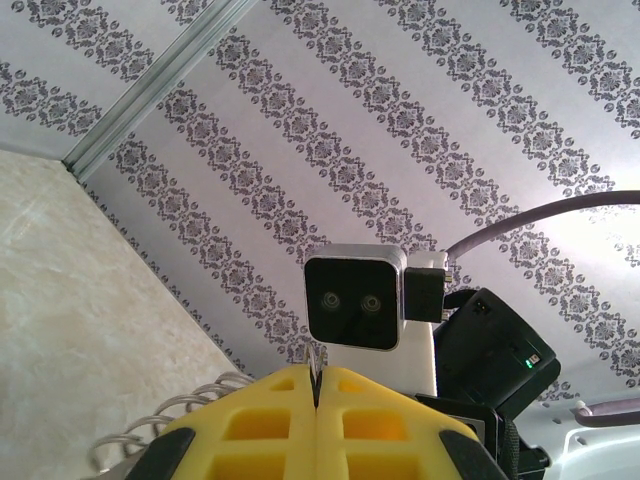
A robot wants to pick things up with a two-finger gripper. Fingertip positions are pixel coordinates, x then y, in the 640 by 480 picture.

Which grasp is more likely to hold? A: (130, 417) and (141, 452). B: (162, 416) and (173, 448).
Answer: A

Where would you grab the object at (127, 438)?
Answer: [[123, 417], [149, 448]]

